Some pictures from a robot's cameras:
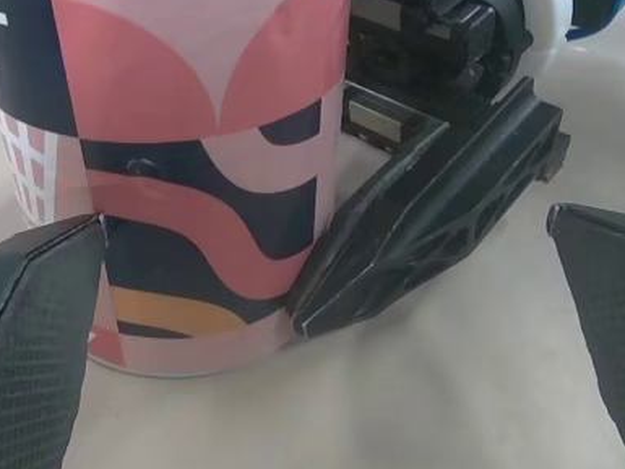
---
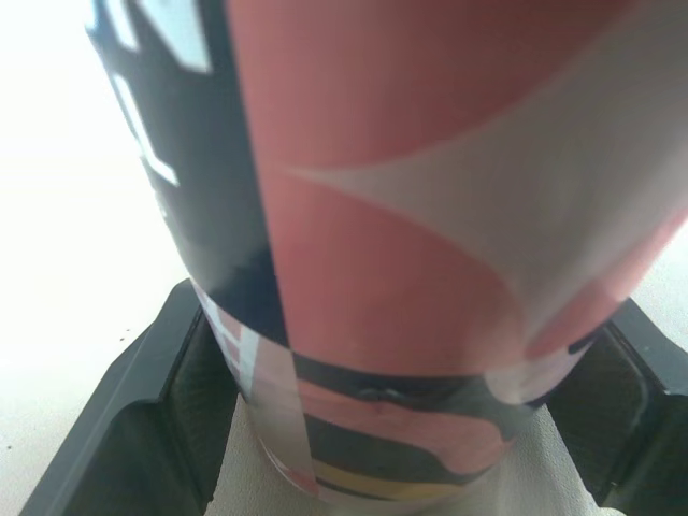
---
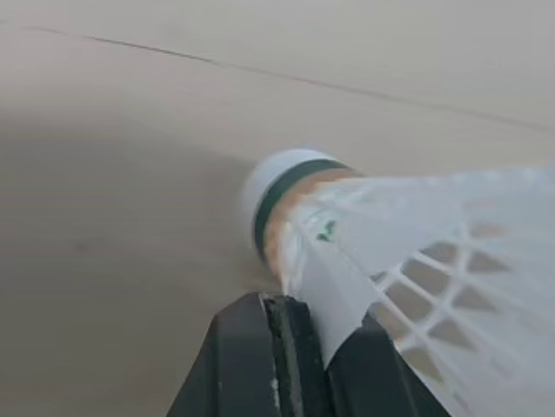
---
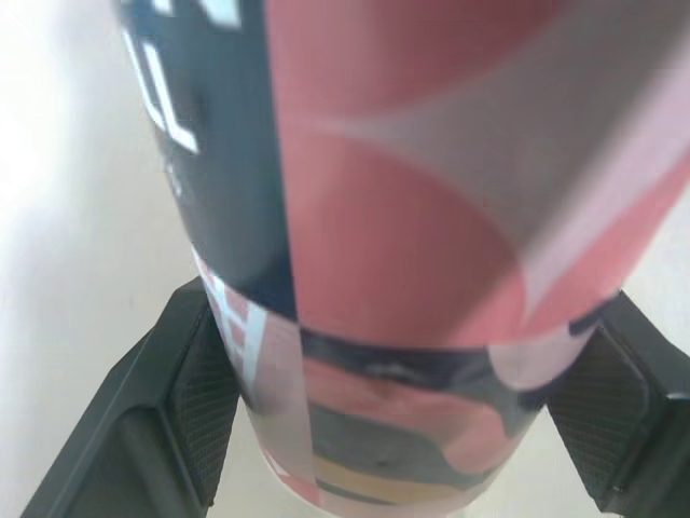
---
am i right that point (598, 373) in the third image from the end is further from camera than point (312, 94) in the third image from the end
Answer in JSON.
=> {"answer": true}
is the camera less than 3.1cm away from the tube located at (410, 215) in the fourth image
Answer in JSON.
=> {"answer": false}
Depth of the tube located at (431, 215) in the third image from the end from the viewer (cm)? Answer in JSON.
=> {"answer_cm": 4.0}
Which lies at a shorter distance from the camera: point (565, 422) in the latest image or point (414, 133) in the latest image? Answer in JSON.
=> {"answer": "point (414, 133) in the latest image"}
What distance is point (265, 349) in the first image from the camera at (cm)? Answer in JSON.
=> {"answer_cm": 13.0}
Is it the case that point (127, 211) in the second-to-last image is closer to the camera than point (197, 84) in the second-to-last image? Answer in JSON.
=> {"answer": true}
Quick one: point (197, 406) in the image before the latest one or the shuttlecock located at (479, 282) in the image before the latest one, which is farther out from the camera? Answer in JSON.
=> {"answer": "shuttlecock located at (479, 282) in the image before the latest one"}
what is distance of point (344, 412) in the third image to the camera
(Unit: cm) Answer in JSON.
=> {"answer_cm": 6.4}
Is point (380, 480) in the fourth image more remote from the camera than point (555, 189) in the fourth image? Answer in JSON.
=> {"answer": true}
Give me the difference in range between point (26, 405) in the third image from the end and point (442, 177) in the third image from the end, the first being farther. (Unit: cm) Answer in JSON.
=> {"answer_cm": 4.8}
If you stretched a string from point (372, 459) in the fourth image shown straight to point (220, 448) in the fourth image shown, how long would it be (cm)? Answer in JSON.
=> {"answer_cm": 2.7}
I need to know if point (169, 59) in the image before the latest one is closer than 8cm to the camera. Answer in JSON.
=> {"answer": false}
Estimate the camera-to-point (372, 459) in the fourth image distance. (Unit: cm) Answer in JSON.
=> {"answer_cm": 6.1}
